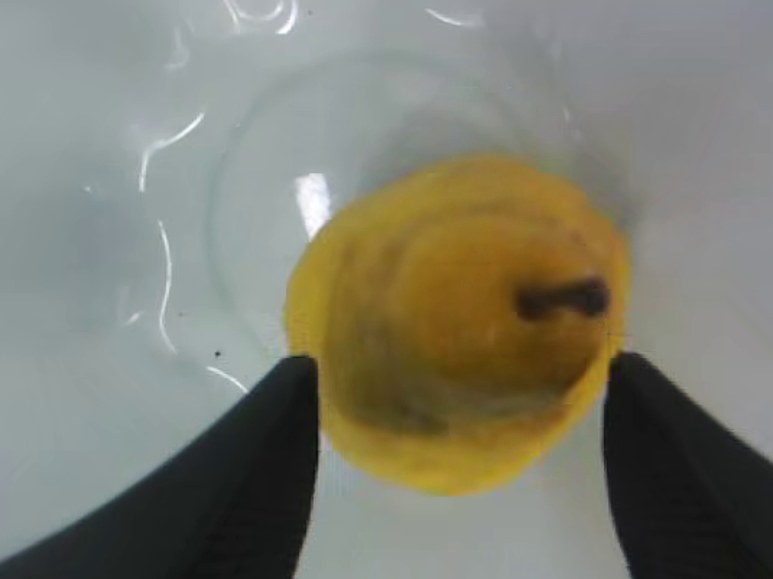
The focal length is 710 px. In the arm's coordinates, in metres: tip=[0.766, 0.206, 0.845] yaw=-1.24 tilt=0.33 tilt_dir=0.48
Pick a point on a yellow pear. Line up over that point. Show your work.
Yellow pear: pixel (455, 306)
Where the gripper would land: (461, 406)
Error right in the picture ≈ -0.001 m
Error up in the picture ≈ 0.018 m
Picture right, in the arm's axes = (cos(yaw), sin(yaw)) = (cos(-1.24), sin(-1.24)) = (0.325, -0.946)
Picture up, in the arm's axes = (-sin(yaw), cos(yaw)) = (0.946, 0.325)
Move = error right × picture right + error up × picture up = -0.001 × (0.325, -0.946) + 0.018 × (0.946, 0.325) = (0.017, 0.007) m
New position = tip + move = (0.766, 0.206) + (0.017, 0.007) = (0.783, 0.213) m
Length of the move = √(0.017² + 0.007²) = 0.018 m
Already lined up (within 0.02 m)? 0.018 < 0.02, so yes
